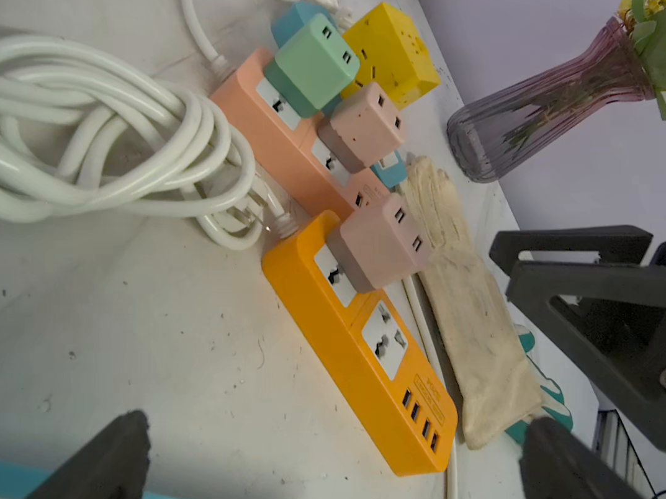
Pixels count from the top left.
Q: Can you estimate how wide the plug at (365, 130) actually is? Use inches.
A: 2.0 inches
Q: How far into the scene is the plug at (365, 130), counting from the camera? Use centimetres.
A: 27.1 centimetres
